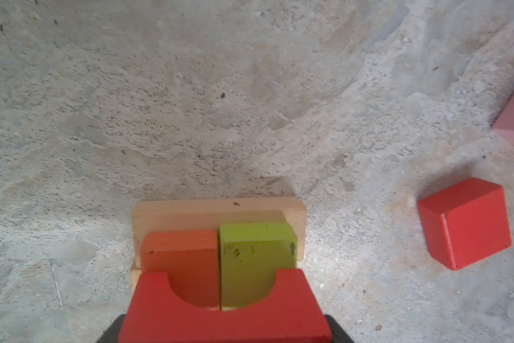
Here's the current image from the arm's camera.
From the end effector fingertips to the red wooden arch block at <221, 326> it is 18 mm.
